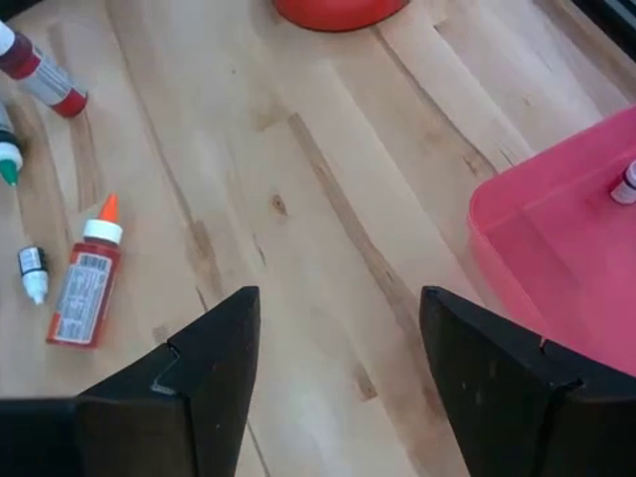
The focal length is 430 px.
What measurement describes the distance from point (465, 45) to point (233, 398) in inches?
13.74

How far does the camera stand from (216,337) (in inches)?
3.04

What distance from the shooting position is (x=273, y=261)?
0.319 metres

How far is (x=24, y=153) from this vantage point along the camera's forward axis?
1.322ft

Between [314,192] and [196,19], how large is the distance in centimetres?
22.8

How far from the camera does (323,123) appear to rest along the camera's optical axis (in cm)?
34.8

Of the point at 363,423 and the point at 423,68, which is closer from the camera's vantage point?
the point at 363,423

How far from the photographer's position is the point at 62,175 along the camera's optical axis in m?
0.385

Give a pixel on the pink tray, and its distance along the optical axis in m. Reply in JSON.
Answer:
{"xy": [628, 277], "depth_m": 0.270}

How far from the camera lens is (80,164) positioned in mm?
385

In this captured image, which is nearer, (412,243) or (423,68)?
(412,243)

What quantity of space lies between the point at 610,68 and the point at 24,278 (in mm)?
475

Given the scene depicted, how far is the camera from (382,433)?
26.9 centimetres

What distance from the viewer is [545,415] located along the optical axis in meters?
0.064

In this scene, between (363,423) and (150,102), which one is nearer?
(363,423)

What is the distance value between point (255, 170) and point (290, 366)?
6.11 inches

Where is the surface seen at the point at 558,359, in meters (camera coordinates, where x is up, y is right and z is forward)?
(-0.020, 0.040, 0.071)

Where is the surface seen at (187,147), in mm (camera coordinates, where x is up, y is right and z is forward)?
(78, -112, 367)
